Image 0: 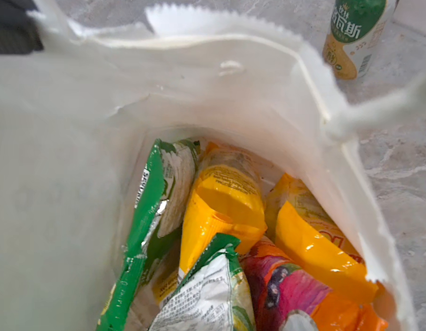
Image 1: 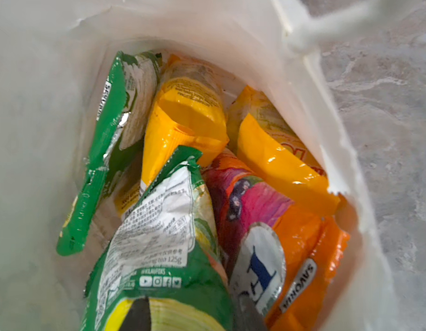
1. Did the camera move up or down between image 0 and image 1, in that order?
down
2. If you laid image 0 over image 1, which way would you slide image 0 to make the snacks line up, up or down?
up
